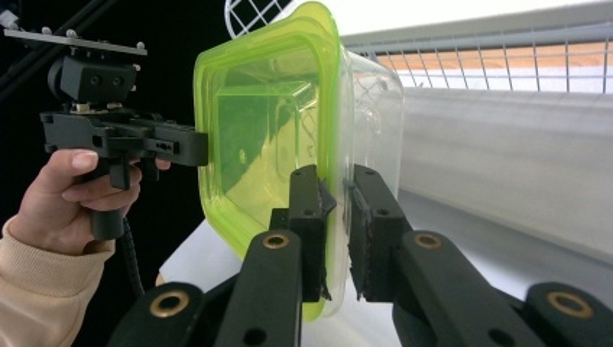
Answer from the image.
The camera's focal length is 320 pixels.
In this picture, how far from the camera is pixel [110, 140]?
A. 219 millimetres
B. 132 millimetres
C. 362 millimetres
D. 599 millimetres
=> A. 219 millimetres
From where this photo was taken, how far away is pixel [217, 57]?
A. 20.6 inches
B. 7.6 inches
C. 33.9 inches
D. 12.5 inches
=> B. 7.6 inches
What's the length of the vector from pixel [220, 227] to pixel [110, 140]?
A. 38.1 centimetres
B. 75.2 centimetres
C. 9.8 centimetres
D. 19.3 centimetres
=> C. 9.8 centimetres
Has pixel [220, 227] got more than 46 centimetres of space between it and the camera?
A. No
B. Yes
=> A. No
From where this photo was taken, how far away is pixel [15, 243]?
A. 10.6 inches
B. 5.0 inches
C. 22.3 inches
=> A. 10.6 inches
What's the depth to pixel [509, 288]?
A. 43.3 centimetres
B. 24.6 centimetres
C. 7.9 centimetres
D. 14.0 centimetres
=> B. 24.6 centimetres
